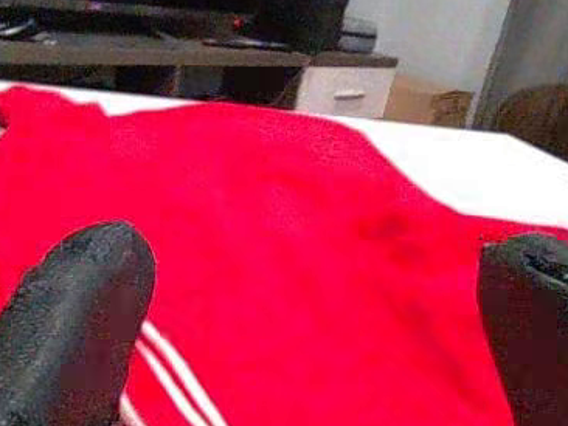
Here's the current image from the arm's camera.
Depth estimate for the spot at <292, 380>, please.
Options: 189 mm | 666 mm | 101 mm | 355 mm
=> 189 mm
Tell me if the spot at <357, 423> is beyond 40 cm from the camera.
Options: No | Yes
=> No
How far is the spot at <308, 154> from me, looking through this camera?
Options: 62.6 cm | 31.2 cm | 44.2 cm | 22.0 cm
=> 44.2 cm
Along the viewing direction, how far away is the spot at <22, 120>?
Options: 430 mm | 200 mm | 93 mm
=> 430 mm
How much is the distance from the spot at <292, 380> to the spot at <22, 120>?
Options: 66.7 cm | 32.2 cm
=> 32.2 cm
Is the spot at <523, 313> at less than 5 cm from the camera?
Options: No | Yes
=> No
